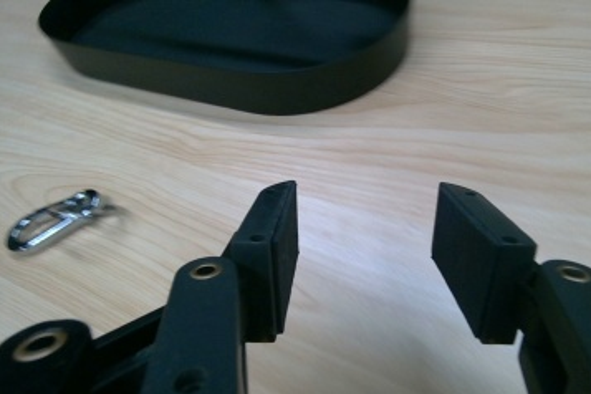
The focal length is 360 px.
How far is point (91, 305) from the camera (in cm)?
15.6
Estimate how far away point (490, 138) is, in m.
0.186
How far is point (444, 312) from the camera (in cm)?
13.6
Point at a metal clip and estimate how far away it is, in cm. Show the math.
Pixel: (60, 217)
Opposite edges: (7, 242), (101, 200)
Apparent size = √((101 - 7)² + (242 - 200)²) = 103 px
Real size ≈ 4.8 cm
Distance = focal length · real size / apparent size = 360 · 4.8 / 103 = 16.8 cm
